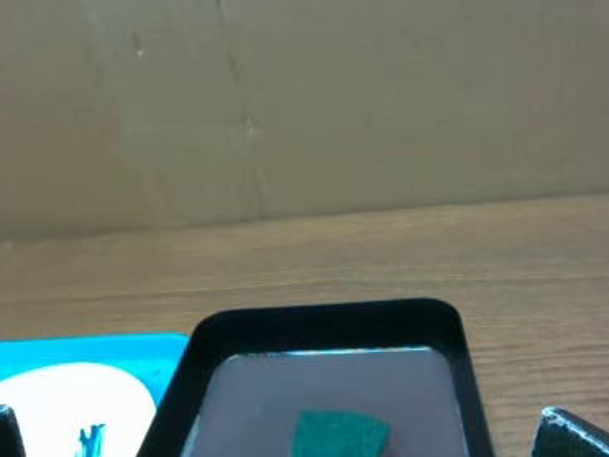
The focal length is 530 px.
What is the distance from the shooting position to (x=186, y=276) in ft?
1.82

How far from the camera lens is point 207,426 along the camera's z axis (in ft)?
1.14

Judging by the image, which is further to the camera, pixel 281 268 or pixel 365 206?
pixel 365 206

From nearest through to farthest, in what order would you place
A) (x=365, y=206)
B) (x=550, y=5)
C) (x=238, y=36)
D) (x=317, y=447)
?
(x=317, y=447) → (x=550, y=5) → (x=238, y=36) → (x=365, y=206)

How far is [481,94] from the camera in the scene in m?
0.56

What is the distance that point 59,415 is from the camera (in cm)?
37.1

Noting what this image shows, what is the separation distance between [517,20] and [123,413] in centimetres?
49.3

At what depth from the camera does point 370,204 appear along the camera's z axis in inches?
24.96

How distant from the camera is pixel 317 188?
0.63 metres

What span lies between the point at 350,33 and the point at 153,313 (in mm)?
341

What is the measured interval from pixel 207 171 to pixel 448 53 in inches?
11.77

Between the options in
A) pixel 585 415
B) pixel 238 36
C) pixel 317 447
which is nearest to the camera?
pixel 317 447

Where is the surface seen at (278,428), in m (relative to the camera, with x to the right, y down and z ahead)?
(-0.017, 0.128, 0.338)

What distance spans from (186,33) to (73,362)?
0.35m

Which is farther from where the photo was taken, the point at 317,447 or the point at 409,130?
the point at 409,130

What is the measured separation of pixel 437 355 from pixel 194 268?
11.29 inches

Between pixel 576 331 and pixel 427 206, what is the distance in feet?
0.86

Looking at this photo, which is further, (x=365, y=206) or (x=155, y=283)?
(x=365, y=206)

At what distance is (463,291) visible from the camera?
1.492ft

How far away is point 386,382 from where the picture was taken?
0.36 m

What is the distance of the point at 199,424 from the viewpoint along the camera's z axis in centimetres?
34.9

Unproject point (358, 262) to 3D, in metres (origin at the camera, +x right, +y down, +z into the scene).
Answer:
(0.052, 0.034, 0.529)

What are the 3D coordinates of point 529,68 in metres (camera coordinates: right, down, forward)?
(0.222, -0.159, 0.543)
